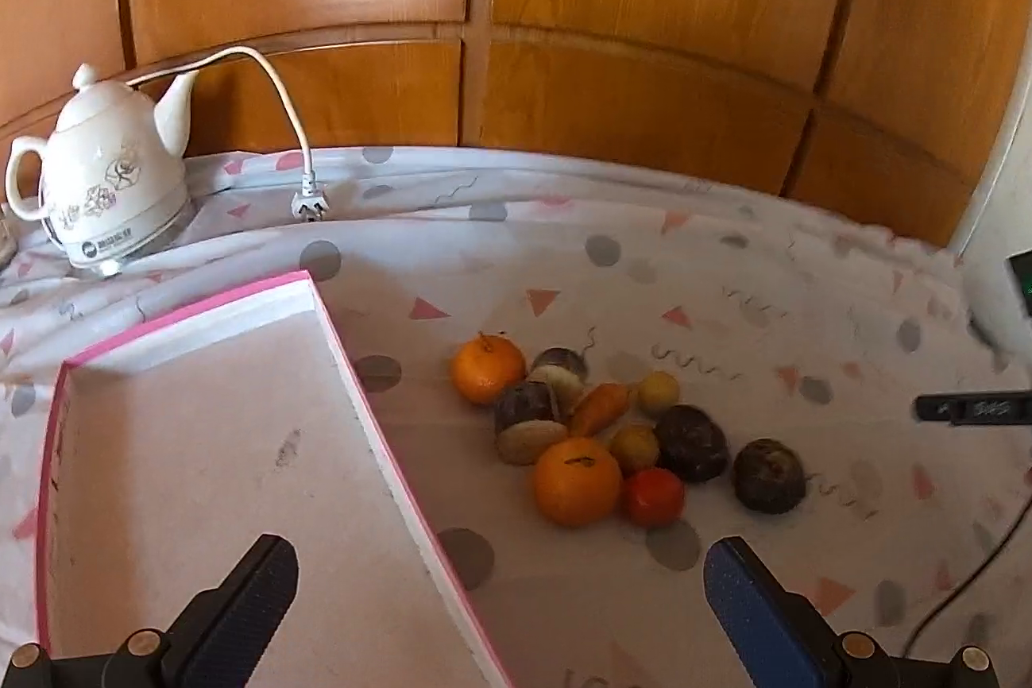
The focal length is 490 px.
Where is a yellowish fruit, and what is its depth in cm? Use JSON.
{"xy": [633, 445], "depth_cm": 23.6}
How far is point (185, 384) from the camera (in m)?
0.254
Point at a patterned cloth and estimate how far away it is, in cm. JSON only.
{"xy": [797, 323], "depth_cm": 36.5}
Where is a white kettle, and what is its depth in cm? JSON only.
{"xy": [113, 176], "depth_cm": 28.7}
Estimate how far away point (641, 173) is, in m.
0.469
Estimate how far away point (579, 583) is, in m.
0.204
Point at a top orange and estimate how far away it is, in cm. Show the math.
Position in the image: (488, 366)
Endpoints: (457, 389), (515, 344)
Size in pixels = sqrt((515 - 457)^2 + (389 - 344)^2) = 73 px
Real size ≈ 3.8 cm
Distance = focal length * real size / size in pixels = 490 * 3.8 / 73 = 25.5 cm
